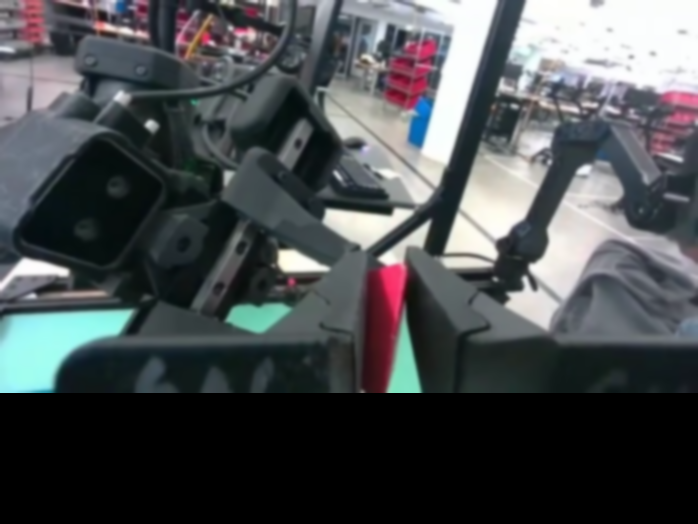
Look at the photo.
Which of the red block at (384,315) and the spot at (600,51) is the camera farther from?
the spot at (600,51)
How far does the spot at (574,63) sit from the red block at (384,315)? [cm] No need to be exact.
about 555 centimeters
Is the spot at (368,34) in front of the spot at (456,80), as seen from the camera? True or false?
false
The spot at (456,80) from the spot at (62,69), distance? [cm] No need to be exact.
about 495 centimeters
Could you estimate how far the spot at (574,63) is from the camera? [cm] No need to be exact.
about 450 centimeters
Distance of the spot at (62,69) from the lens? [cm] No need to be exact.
about 446 centimeters
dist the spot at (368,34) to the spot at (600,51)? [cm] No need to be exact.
about 312 centimeters
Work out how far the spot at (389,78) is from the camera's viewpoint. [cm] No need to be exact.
about 567 centimeters
